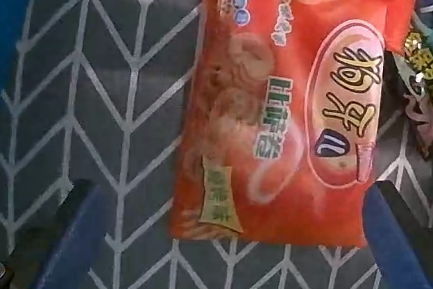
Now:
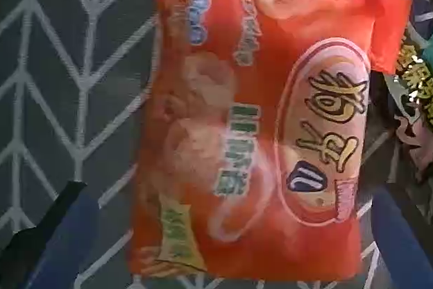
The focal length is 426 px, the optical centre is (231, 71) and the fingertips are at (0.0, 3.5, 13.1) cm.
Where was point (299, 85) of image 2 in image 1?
[326, 60]
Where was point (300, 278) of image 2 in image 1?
[323, 243]
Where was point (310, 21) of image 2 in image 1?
[335, 6]
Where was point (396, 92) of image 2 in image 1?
[405, 73]
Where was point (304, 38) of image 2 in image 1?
[330, 21]
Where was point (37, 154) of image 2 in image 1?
[88, 128]
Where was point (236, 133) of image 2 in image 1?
[272, 101]
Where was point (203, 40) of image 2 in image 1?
[247, 22]
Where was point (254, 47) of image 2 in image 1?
[287, 29]
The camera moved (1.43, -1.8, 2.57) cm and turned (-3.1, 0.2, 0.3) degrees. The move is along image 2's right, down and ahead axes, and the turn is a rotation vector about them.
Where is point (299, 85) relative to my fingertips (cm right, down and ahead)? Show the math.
Same point in image 1: (326, 60)
Lens distortion: small
Corrected for the turn = (326, 60) rotated by (3.1, -0.2, -0.3) degrees = (325, 36)
Disparity in y = 36 − 85 = -49 px
Pixels from centre = 36 − 71 = -35 px
Depth = (focal length × move down − pixels from centre × move ahead) / disparity = (426 × (-1.8) − (-35) × 2.57) / (-49) = (-766.8 − (-89.95)) / (-49) = -676.85 / (-49) = 13.8 cm
Right of the camera = (x − centre x) × depth / focal length = (299 − 231) × 13.8 / 426 = 2.2 cm
Down from the camera = (y − centre y) × depth / focal length = (85 − 71) × 13.8 / 426 = 0.5 cm
Offset = (right, down, depth) − fingertips = (2.2, 0.5, 13.8) − (0.0, 3.5, 13.1) = (2.2, -3.0, 0.7) cm
Would closing now pinch that exact spot? no
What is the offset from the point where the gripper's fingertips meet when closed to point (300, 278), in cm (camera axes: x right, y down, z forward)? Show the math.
Same point in image 1: (323, 243)
Lens distortion: too large to triangulate
Depth ≈ 16.4 cm
Right of the camera ≈ 2.9 cm
Down from the camera ≈ 8.8 cm
Offset = (right, down, depth) − fingertips = (2.9, 8.8, 16.4) − (0.0, 3.5, 13.1) = (2.9, 5.3, 3.3) cm
Would closing now pinch that exact spot? no
